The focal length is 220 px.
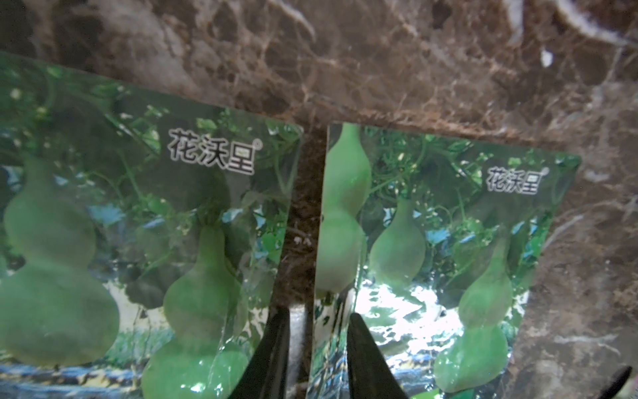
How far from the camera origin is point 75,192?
0.233 ft

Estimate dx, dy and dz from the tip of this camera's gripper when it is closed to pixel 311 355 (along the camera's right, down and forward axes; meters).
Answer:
(-0.002, 0.013, 0.002)

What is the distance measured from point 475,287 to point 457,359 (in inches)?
1.50

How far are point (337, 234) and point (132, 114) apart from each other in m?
0.077

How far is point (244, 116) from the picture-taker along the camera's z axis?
0.074 m

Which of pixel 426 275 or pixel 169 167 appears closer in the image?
pixel 169 167

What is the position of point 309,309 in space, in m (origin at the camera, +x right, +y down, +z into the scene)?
(-0.003, 0.045, 0.097)

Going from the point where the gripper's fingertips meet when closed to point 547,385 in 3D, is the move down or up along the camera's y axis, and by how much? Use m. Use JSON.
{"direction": "down", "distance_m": 0.054}

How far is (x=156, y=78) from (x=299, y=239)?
0.069m

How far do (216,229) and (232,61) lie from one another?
5.3 cm

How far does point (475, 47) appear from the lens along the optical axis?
0.084 metres

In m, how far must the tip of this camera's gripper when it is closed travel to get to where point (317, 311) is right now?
0.009

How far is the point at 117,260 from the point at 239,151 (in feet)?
0.180

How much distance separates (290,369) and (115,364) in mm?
68

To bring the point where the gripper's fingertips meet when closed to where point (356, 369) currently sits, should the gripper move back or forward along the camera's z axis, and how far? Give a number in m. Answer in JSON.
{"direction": "back", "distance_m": 0.019}

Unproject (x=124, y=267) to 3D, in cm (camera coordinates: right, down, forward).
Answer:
(-6.7, 2.2, 7.7)

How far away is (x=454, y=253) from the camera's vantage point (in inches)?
3.93

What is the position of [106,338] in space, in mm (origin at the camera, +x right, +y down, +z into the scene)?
(-77, 48, 82)

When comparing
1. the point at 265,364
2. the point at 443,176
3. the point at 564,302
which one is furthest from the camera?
the point at 564,302

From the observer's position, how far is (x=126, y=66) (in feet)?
0.225

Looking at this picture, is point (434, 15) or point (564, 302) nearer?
point (434, 15)

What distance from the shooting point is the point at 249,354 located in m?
0.091

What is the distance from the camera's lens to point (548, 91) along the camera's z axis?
0.092m

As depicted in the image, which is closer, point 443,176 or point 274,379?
point 274,379

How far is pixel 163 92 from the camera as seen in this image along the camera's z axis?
7.1 centimetres

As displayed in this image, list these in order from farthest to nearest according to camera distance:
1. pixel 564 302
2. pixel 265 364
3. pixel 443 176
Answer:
pixel 564 302
pixel 443 176
pixel 265 364

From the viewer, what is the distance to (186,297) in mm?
82
